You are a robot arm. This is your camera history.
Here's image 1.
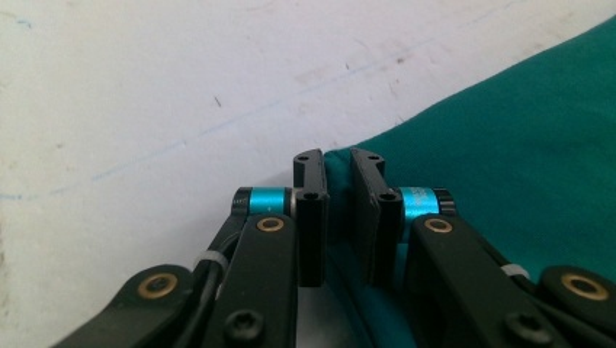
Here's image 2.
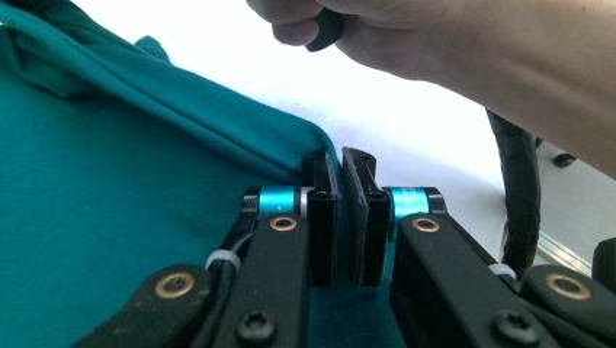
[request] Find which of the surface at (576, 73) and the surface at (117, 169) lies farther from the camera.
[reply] The surface at (117, 169)
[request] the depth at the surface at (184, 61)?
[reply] 0.224m
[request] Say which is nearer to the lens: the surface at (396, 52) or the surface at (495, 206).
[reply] The surface at (396, 52)
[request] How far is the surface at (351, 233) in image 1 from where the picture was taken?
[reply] 0.095m
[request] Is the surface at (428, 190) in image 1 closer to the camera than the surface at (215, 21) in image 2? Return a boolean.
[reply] True
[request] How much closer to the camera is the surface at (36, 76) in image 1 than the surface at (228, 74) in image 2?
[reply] 0.099m
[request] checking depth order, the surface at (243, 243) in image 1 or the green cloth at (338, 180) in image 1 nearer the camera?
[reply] The surface at (243, 243) in image 1
